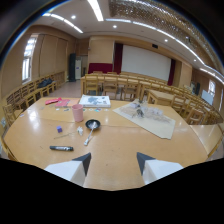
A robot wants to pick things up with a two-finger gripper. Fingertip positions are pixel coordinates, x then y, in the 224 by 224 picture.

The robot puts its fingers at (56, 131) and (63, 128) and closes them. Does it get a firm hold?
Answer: Yes

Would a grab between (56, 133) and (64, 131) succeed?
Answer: No

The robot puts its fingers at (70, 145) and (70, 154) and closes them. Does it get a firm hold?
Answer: No

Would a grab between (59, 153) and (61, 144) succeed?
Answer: Yes

